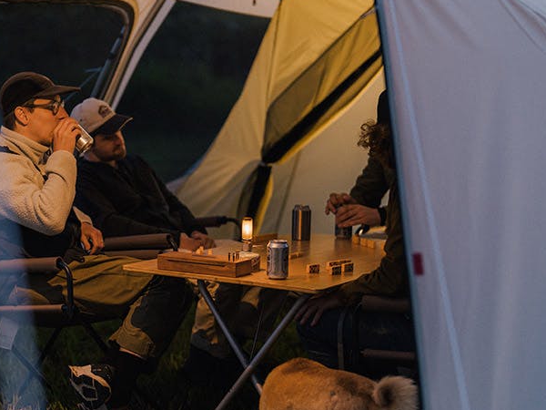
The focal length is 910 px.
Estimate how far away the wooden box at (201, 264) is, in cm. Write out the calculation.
Opposite edges: (156, 262), (259, 266)
Real size ≈ 33.9 cm
Apparent size = √((259 - 156)² + (266 - 262)²) = 103 px
Distance from the camera = focal length · real size / apparent size = 910 · 33.9 / 103 = 299.5 cm
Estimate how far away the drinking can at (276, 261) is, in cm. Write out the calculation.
Opposite edges: (278, 239), (277, 279)
Real size ≈ 12.7 cm
Apparent size = √((278 - 277)² + (279 - 239)²) = 40 px
Distance from the camera = focal length · real size / apparent size = 910 · 12.7 / 40 = 288.9 cm
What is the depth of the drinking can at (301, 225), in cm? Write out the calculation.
Opposite edges: (302, 204), (300, 241)
Real size ≈ 15.8 cm
Apparent size = √((302 - 300)² + (241 - 204)²) = 37 px
Distance from the camera = focal length · real size / apparent size = 910 · 15.8 / 37 = 388.6 cm
